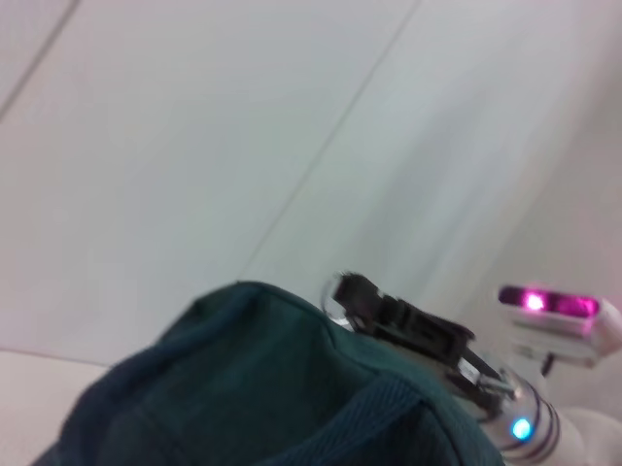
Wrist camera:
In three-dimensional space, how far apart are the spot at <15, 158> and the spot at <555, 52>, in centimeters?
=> 102.6
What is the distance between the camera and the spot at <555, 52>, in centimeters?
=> 113.9
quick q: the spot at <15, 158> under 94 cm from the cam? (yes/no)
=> yes
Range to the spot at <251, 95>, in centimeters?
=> 57.8
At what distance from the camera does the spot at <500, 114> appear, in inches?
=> 42.8
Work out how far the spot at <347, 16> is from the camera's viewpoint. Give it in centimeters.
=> 62.1
